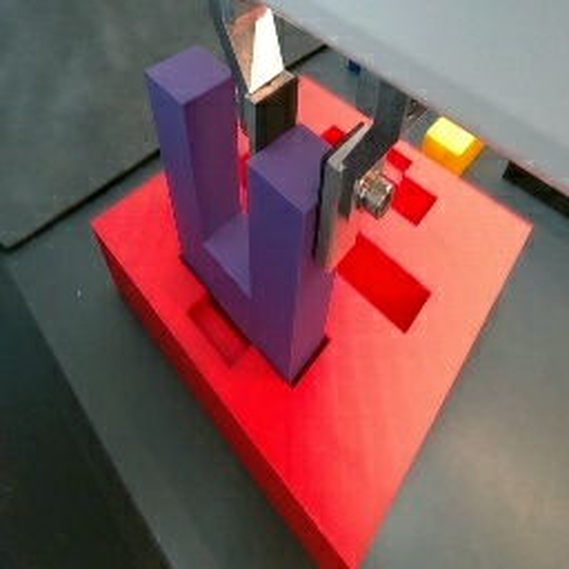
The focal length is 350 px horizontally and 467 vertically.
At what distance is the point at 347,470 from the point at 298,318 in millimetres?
63

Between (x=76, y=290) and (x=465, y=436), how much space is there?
306 mm

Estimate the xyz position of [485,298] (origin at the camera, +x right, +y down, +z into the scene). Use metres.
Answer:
(0.134, 0.006, 0.223)

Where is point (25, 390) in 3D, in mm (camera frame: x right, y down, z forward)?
(-142, 44, 194)

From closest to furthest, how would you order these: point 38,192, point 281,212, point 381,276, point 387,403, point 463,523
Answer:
1. point 281,212
2. point 387,403
3. point 463,523
4. point 381,276
5. point 38,192

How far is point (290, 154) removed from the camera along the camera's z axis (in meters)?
0.136

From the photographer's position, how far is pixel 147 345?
260mm

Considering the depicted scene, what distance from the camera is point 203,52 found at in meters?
0.170

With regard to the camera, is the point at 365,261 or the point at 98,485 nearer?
the point at 98,485

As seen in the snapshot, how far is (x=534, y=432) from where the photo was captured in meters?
0.237

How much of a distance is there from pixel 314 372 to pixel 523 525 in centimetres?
14.9

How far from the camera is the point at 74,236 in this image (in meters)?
0.312

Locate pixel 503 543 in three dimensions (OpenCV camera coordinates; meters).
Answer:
(0.134, 0.114, 0.205)

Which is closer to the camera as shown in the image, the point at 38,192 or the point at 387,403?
the point at 387,403

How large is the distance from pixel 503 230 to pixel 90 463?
30.0 centimetres

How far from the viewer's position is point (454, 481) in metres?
0.221

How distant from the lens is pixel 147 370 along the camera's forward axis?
25.1 cm

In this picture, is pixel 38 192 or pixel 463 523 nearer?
pixel 463 523

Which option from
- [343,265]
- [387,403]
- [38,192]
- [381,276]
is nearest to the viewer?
[387,403]

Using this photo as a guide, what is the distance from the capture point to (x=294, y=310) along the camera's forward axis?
153mm

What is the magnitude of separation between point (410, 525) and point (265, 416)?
10.7cm

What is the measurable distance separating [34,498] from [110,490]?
55 mm

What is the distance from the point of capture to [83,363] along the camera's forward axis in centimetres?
25.2
